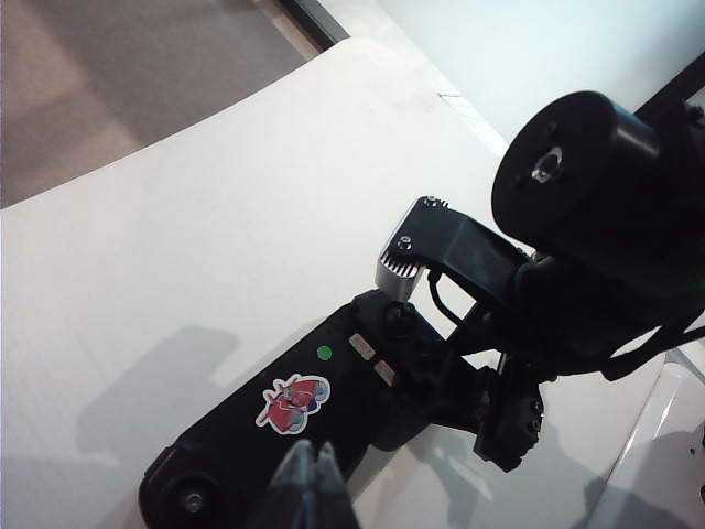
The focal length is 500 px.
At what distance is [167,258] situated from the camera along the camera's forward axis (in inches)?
14.18

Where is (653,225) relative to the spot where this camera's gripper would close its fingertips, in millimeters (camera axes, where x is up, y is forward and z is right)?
(51, 69, 104)

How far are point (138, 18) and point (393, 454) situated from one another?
1572mm

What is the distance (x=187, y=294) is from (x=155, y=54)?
4.394ft

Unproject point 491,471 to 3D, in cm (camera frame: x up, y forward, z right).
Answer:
(-15.4, 37.6, 9.7)

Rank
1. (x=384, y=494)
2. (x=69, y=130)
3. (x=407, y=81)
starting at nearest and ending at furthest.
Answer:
(x=384, y=494) < (x=407, y=81) < (x=69, y=130)

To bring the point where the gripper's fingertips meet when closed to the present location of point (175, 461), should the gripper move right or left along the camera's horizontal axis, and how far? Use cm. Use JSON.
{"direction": "left", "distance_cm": 9.1}

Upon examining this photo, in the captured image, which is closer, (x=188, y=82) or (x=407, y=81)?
(x=407, y=81)

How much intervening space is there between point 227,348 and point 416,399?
135 millimetres

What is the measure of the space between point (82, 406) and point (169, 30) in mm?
1495

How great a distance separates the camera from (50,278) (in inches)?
12.80

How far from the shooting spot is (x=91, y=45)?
1374 mm

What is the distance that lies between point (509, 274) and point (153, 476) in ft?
0.703

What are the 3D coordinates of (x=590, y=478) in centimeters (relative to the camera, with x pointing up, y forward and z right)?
(-17.2, 40.5, 18.5)

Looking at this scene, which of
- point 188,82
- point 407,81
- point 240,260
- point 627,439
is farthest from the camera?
point 188,82

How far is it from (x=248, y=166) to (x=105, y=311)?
165 millimetres

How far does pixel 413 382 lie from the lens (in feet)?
1.120

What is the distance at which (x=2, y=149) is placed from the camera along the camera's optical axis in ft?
3.774

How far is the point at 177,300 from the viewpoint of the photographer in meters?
0.349

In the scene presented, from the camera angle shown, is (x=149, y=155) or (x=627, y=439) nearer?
(x=149, y=155)

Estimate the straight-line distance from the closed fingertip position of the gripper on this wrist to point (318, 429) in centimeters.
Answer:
22.8

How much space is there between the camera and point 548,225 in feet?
0.568

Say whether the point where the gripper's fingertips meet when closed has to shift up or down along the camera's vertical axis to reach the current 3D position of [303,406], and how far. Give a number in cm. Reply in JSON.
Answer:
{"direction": "down", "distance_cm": 5.1}

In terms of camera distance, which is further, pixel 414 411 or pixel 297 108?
pixel 297 108

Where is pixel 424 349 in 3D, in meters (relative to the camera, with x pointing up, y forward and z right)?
(-0.059, 0.350, 0.044)

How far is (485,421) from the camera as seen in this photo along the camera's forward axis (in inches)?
9.54

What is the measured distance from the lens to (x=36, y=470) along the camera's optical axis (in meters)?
0.275
